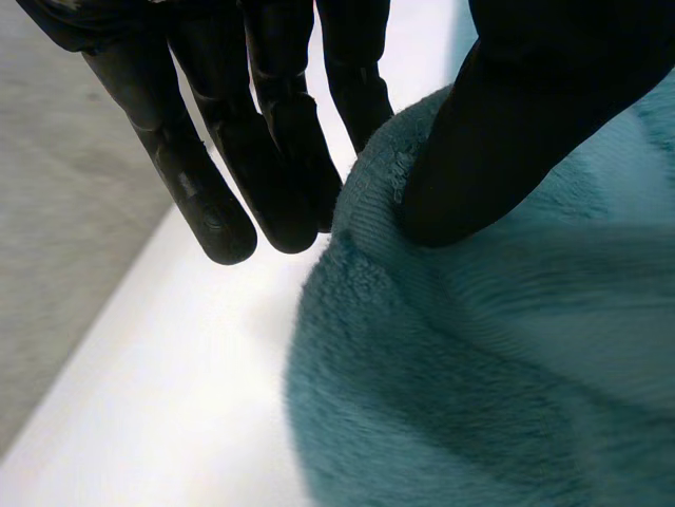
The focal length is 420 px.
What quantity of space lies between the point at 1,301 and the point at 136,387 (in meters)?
0.20

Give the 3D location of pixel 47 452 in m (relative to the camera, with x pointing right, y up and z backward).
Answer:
(-0.290, -0.195, -0.409)

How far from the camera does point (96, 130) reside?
0.51 meters

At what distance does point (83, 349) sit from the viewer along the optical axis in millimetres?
487

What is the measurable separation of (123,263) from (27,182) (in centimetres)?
13.7

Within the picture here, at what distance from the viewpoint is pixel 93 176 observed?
1.675ft

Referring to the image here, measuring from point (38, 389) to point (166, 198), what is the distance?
274mm

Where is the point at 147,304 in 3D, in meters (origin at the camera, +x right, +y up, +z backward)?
(-0.213, -0.053, -0.459)

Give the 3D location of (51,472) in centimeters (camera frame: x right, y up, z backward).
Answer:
(-27.0, -20.2, -38.6)

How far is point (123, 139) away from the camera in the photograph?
1.749 feet

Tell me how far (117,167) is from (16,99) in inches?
4.73

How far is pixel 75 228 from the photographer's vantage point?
49.8cm

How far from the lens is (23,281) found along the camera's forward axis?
1.526 ft

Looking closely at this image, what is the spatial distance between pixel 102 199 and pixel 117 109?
4.66 inches

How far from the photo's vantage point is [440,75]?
406 millimetres

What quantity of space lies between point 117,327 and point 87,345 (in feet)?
0.18

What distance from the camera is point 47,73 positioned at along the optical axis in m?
0.48

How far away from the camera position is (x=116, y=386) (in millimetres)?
409
